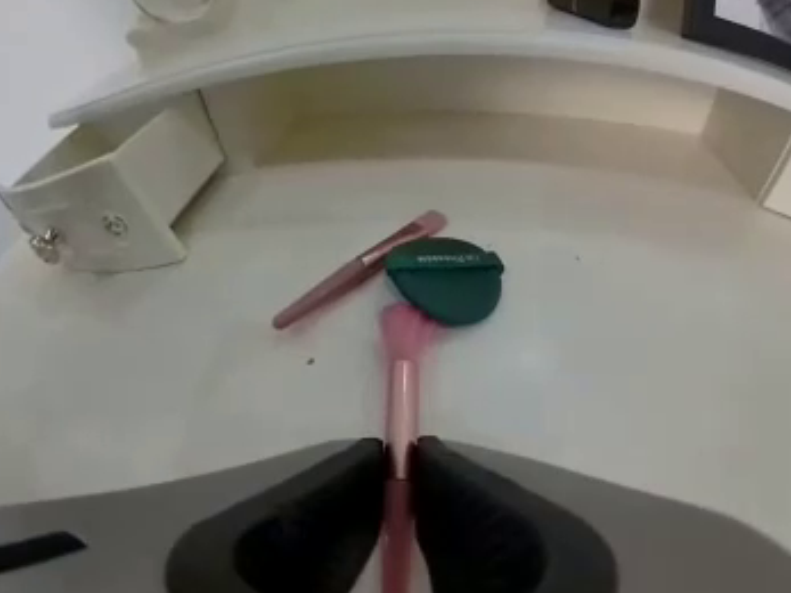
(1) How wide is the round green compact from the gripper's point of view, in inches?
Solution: 1.9 inches
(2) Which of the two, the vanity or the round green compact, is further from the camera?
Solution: the vanity
